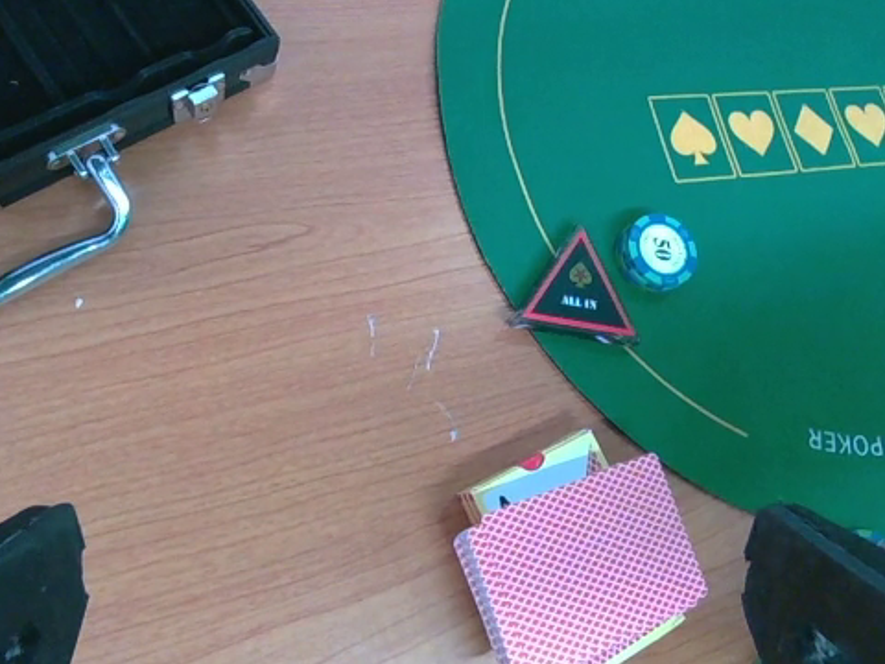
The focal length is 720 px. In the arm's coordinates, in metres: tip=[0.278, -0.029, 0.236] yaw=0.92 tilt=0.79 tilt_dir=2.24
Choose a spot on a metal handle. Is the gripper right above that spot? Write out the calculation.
Metal handle: at (45, 268)
Where the gripper would land: (284, 542)
Error right in the picture ≈ -0.107 m
Error up in the picture ≈ 0.109 m
Picture right, in the arm's axes = (cos(yaw), sin(yaw)) = (cos(0.92), sin(0.92)) = (0.606, 0.796)
Picture up, in the arm's axes = (-sin(yaw), cos(yaw)) = (-0.796, 0.606)
Move = error right * picture right + error up * picture up = -0.107 * (0.606, 0.796) + 0.109 * (-0.796, 0.606) = (-0.152, -0.019) m
Target = tip + move = (0.278, -0.029) + (-0.152, -0.019) = (0.126, -0.048) m
Distance to move = sqrt((-0.152)^2 + (-0.019)^2) = 0.153 m
Lined up (within 0.02 m)? 0.153 >= 0.02, so no
